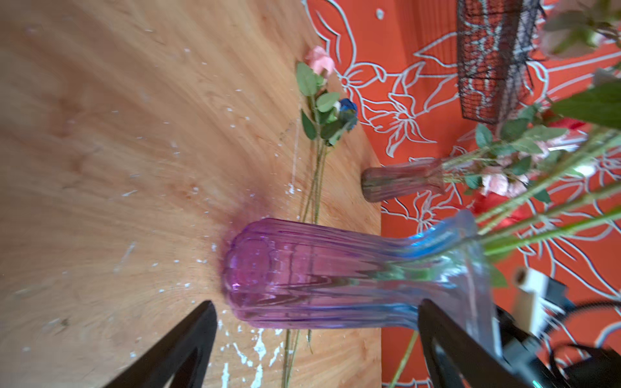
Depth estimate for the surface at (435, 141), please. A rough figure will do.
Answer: 31 in
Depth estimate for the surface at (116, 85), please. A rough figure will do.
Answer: 7 in
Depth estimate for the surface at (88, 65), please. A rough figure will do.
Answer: 6 in
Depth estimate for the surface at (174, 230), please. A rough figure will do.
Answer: 8 in
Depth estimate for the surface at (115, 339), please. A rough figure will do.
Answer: 6 in
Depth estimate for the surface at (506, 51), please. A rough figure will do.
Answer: 19 in
